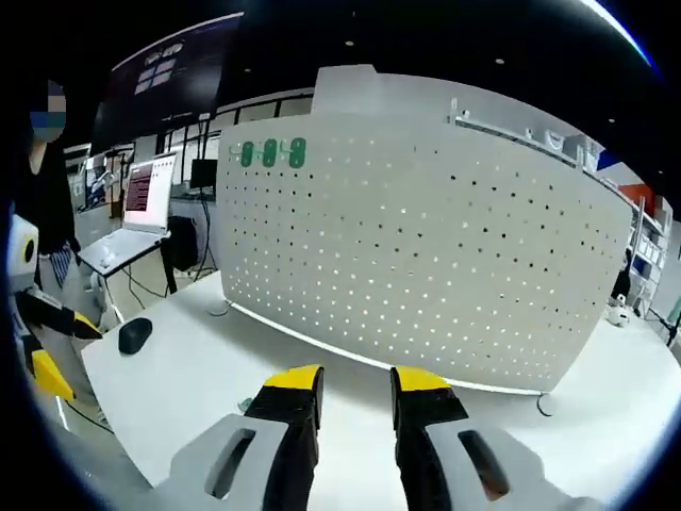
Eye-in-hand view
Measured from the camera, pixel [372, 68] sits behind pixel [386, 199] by 189.4cm.
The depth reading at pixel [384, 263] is 29.1cm.
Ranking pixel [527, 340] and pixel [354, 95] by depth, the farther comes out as pixel [354, 95].
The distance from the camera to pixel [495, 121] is 195.2cm.
